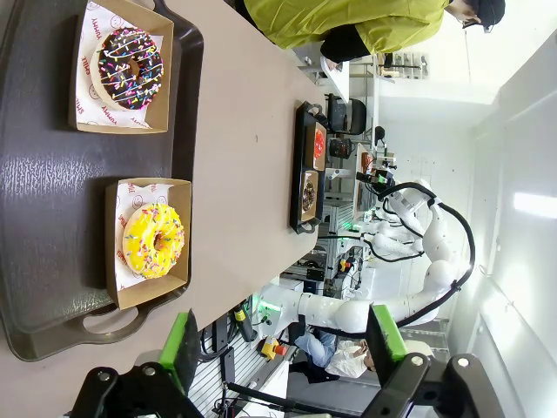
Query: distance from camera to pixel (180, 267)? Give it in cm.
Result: 42.6 cm
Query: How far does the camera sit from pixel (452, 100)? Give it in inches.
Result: 146.4 in
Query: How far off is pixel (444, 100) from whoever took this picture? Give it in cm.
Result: 379.4 cm
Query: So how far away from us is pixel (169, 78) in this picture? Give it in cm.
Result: 34.7 cm
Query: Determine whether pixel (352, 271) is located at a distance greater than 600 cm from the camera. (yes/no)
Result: no
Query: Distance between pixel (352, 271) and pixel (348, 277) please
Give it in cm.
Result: 7.3 cm
